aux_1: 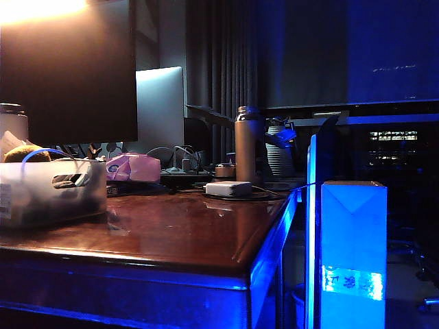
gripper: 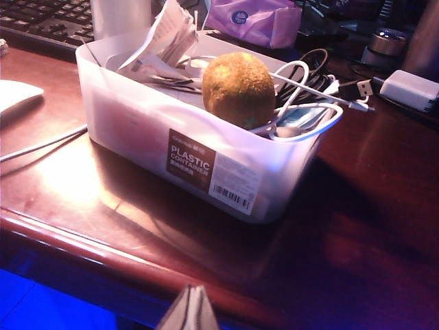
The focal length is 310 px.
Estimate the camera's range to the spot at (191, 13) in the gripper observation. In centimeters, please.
That's 66.0 centimeters.
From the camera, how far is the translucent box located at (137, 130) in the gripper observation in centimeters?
Looks like 27.1 centimeters.
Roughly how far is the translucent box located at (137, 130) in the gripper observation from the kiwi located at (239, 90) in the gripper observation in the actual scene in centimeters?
Straight line: 9.8 centimeters.
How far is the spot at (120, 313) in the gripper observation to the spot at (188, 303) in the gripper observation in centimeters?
The distance is about 17.2 centimeters.
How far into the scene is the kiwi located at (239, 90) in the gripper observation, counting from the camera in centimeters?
23.5 centimeters from the camera.
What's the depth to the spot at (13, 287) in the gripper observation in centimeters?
Somewhere near 90.0 centimeters.
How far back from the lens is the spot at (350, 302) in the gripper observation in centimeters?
It's roughly 22.1 centimeters from the lens.
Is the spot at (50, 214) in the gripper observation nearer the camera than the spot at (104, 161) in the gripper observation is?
Yes.
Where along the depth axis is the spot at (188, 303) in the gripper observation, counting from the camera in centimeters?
About 8.3 centimeters from the camera.
